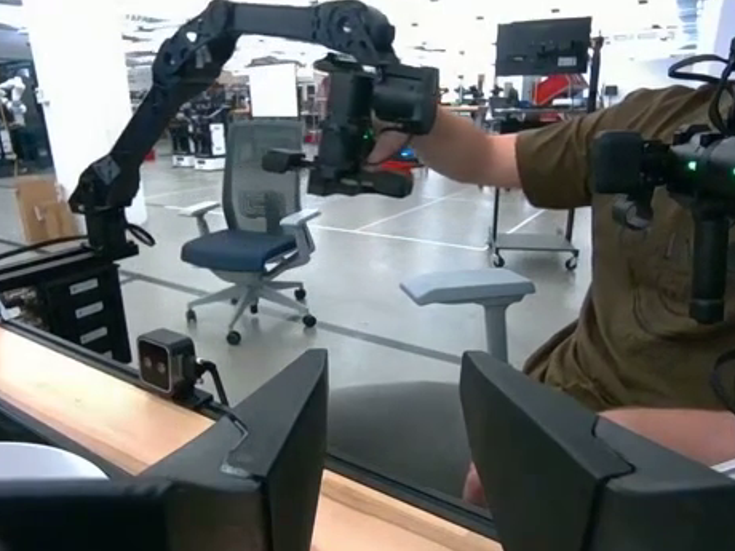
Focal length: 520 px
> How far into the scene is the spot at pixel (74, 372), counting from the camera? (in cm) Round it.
50 cm
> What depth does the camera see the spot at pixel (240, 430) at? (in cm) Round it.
7 cm
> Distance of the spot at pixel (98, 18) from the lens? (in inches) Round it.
131 in
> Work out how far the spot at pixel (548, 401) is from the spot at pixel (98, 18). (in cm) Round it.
409 cm
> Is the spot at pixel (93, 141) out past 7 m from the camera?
No
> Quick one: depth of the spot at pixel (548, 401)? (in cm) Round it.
8 cm
